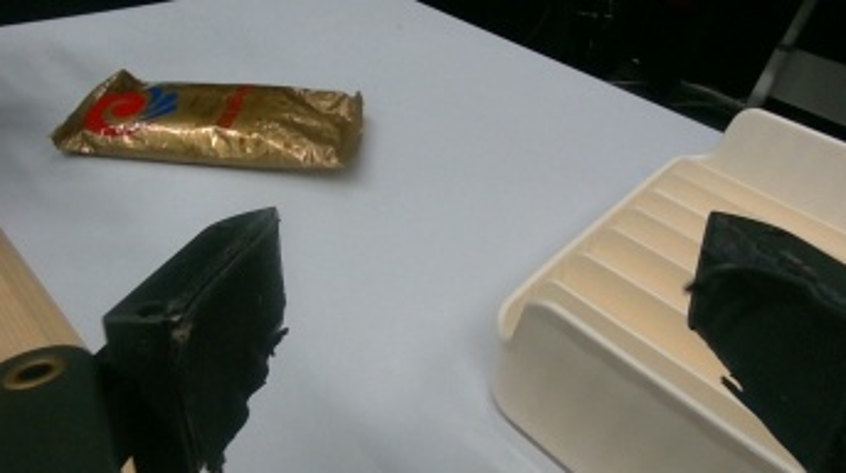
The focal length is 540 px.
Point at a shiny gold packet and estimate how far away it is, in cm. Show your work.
Pixel: (193, 124)
Edges: (77, 111), (362, 134)
Size in pixels = √((362 - 77)² + (134 - 111)²) = 286 px
Physical size ≈ 19.4 cm
Depth = focal length · physical size / size in pixels = 540 · 19.4 / 286 = 36.6 cm
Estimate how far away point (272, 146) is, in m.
0.355
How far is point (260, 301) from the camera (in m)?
0.085
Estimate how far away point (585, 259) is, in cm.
25.0
